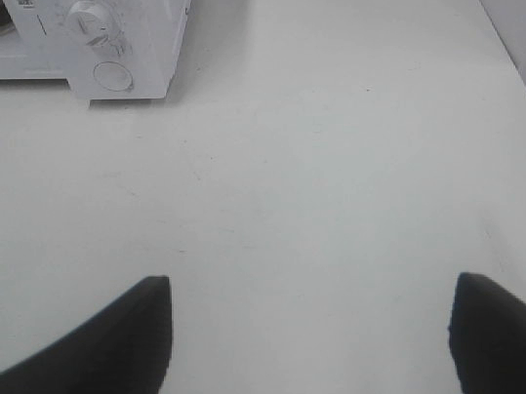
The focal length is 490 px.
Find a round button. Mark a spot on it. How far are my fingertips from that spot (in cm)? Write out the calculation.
Where the fingertips would meet: pixel (313, 309), depth: about 12.0 cm
Round button: pixel (113, 76), depth: about 48.6 cm
Forward = object depth - fingertip depth = 48.6 - 12.0 = 36.6 cm
Right of the fingertips: about -19.7 cm
Down from the fingertips: about -13.7 cm
Total distance = sqrt(forward^2 + right^2 + down^2) = sqrt(36.6^2 + (-19.7)^2 + (-13.7)^2) = 43.8 cm
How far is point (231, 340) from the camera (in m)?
0.361
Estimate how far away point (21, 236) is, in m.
0.418
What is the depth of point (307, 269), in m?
0.399
